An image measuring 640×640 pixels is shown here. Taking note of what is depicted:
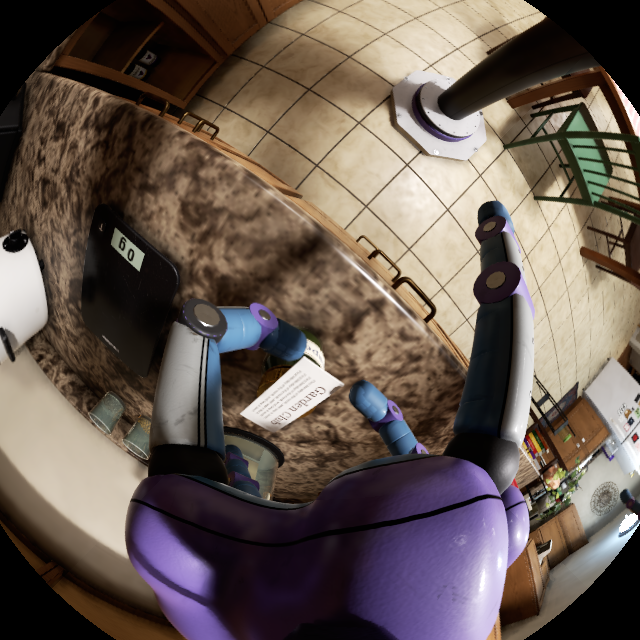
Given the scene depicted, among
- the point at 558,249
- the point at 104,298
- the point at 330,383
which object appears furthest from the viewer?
the point at 558,249

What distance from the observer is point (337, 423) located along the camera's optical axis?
1.034ft

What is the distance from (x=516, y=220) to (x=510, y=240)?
1.46 metres

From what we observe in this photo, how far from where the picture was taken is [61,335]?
0.29m

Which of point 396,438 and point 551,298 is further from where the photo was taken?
point 551,298

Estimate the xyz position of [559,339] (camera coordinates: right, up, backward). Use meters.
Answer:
(2.179, -0.177, -1.251)

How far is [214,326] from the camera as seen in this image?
0.09 metres

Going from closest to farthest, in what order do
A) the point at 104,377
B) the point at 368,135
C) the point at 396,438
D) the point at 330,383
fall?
the point at 396,438 → the point at 330,383 → the point at 104,377 → the point at 368,135

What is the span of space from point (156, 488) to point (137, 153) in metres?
0.30

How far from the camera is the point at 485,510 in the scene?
17 mm

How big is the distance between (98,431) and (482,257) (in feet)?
2.41

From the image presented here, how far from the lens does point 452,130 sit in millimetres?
637

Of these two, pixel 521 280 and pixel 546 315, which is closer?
pixel 521 280

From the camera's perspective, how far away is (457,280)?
1.11 meters

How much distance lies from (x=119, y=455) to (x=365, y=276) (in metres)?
0.66

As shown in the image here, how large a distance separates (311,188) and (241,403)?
0.98 metres

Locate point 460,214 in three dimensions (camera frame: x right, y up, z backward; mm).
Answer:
(728, 546, -941)

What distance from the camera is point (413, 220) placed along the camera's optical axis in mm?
987

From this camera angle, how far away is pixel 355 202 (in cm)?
96.8

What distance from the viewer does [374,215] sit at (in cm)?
99.3

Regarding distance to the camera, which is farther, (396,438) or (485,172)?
(485,172)

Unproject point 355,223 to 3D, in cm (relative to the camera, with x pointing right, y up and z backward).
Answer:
(16.9, 46.1, -101.7)

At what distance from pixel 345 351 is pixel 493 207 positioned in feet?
0.66
